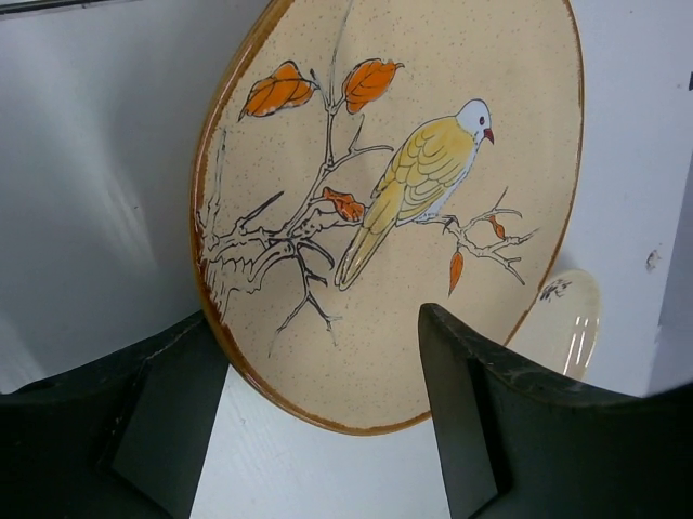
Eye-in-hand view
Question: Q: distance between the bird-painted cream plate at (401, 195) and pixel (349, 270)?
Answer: About 35 mm

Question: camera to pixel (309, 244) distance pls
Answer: About 141 mm

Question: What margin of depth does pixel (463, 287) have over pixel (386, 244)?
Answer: About 36 mm

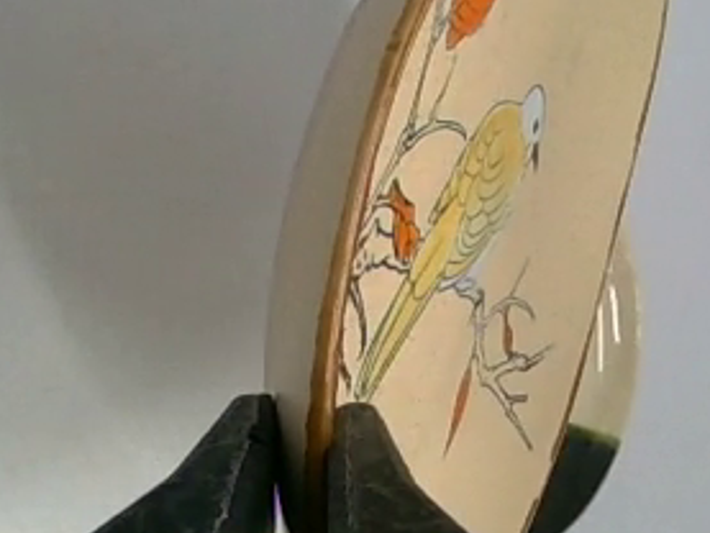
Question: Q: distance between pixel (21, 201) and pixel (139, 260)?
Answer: About 39 mm

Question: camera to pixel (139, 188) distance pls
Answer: About 280 mm

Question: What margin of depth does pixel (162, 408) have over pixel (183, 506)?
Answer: About 194 mm

